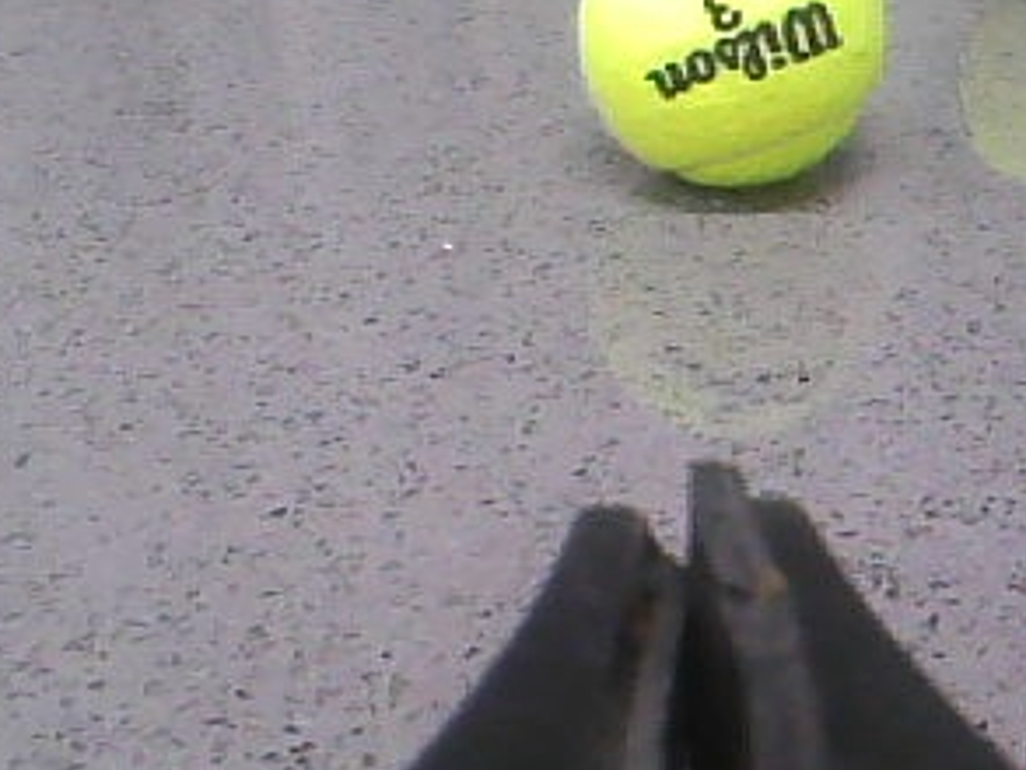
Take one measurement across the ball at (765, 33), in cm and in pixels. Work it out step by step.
True size ~ 6.6 cm
Endpoints: (579, 33), (884, 33)
Size in the image = 884 - 579 = 305 px
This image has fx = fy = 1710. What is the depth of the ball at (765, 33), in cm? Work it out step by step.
Depth = focal length * true size / size in the image = 1710 * 6.6 / 305 = 37.0 cm
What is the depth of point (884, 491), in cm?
27.7
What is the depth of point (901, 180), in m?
0.393
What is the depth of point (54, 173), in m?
0.408
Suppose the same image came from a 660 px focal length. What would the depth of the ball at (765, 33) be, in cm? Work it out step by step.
Depth = focal length * true size / size in the image = 660 * 6.6 / 305 = 14.3 cm
